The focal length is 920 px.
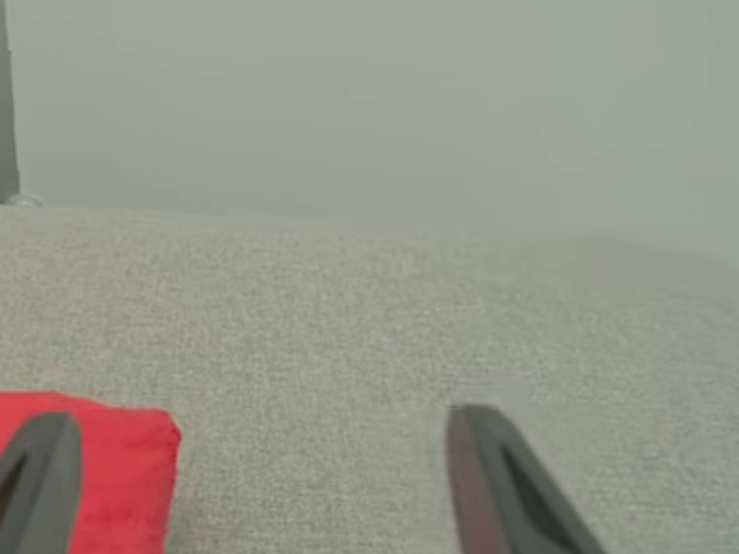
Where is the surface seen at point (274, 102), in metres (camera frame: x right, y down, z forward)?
(-0.079, -0.141, 0.759)

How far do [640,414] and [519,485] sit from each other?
27.4cm

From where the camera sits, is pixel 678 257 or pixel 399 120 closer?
pixel 678 257

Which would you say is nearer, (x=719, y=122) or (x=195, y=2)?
(x=195, y=2)

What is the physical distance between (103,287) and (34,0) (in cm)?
41.6

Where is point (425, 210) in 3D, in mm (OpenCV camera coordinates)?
(46, -56, 820)

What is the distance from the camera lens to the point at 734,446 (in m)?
0.345

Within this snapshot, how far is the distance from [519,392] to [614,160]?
0.509 meters

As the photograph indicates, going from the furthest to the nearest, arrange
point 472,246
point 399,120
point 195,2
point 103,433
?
point 399,120 > point 195,2 > point 472,246 > point 103,433

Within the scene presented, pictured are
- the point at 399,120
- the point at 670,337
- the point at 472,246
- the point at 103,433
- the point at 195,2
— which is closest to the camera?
the point at 103,433

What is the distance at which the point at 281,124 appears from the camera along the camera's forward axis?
0.769 meters

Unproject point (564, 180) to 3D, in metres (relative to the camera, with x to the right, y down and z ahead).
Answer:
(0.161, -0.079, 0.822)

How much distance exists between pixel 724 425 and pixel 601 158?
49.0cm

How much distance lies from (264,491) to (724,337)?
0.240m

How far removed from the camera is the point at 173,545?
0.249m

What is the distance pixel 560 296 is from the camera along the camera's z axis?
0.434 meters

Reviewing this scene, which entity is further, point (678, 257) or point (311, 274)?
point (678, 257)

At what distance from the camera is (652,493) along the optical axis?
0.310 m

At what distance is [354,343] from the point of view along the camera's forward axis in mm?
362

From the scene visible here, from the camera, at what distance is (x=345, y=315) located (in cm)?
38.2

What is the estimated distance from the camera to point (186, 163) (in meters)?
0.774

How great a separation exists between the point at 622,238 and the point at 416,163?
30.2 cm

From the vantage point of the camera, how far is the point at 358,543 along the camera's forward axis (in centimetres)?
26.3
